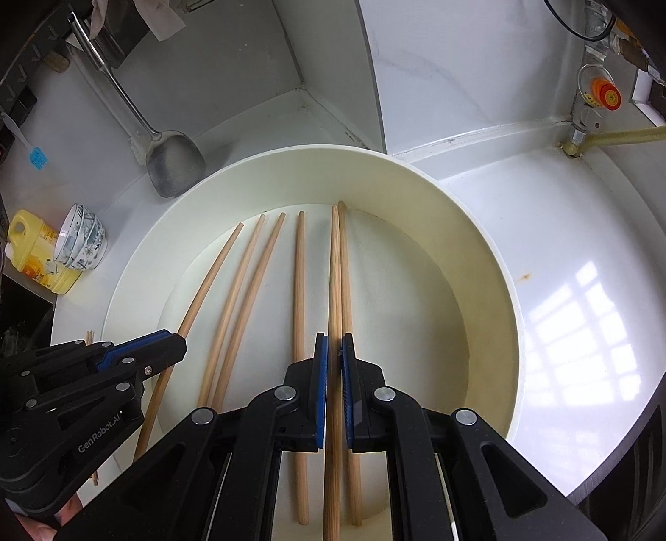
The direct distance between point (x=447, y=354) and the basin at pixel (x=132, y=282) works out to 257 mm.
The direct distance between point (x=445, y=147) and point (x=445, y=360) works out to 186 mm.
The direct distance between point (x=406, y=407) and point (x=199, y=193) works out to 219 mm.
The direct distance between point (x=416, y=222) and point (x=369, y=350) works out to 92 mm.
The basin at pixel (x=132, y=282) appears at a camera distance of 182 mm.
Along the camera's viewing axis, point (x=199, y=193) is 198 mm out.
